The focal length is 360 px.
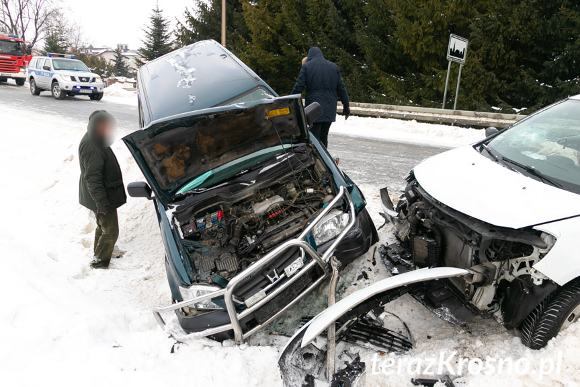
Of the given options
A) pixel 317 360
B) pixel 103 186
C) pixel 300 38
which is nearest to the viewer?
pixel 317 360

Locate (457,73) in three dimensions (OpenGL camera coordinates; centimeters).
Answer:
(583, 417, -1253)

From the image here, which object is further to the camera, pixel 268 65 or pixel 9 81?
pixel 9 81

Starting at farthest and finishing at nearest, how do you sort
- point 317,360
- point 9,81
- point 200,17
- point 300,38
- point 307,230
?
1. point 9,81
2. point 200,17
3. point 300,38
4. point 307,230
5. point 317,360

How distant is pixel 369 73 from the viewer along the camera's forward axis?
1545cm

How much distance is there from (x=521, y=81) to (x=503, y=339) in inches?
458

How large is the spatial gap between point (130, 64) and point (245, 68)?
44.0m

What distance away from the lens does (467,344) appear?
9.16 ft

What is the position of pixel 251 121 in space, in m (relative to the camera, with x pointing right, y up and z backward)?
(-0.38, 0.70, -3.48)

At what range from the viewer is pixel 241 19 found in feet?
63.5

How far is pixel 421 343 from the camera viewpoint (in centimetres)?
286

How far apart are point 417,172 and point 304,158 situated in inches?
44.1

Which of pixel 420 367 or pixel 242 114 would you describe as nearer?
pixel 420 367

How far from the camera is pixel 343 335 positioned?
2.76 metres

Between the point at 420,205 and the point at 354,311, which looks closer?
the point at 354,311

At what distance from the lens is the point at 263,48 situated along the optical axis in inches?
702

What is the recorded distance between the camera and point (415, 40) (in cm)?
1299

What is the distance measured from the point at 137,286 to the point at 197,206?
1481mm

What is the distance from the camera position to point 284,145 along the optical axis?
12.4 ft

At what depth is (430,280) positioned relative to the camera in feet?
8.70

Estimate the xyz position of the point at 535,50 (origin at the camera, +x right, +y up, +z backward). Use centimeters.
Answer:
(771, 446, -1127)

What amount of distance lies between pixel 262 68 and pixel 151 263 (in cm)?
1573

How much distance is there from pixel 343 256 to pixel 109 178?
9.65ft
